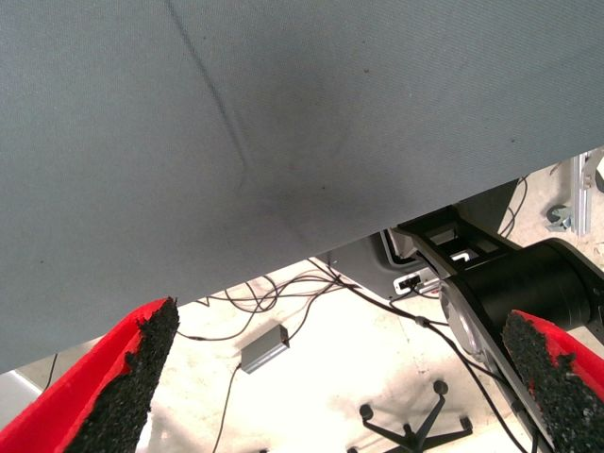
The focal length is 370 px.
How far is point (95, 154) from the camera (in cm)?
17.5
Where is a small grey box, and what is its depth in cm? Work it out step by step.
Location: (265, 348)
Edge pixels: (257, 338), (270, 359)
Apparent size = √((270 − 257)² + (359 − 338)²) = 25 px
Physical size ≈ 9.7 cm
Depth = focal length × physical size / apparent size = 370 × 9.7 / 25 = 143.6 cm
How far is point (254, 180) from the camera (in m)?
0.193
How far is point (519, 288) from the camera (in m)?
0.474
